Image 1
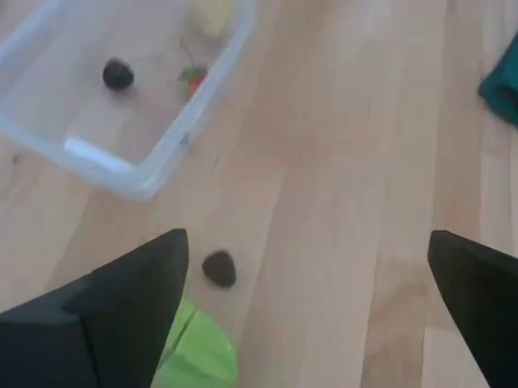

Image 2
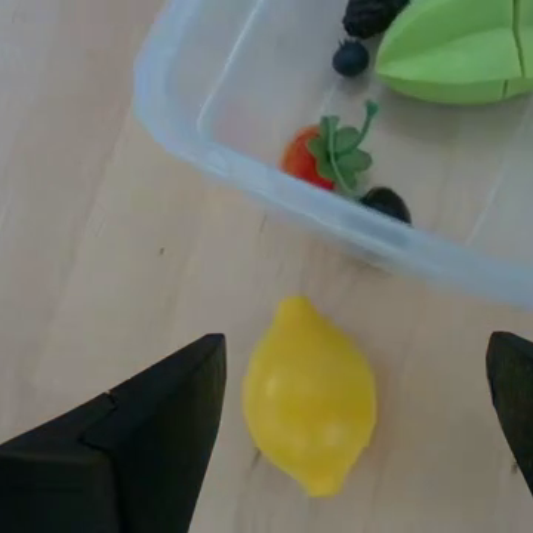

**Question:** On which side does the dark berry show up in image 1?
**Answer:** left

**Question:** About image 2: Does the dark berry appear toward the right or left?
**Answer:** right

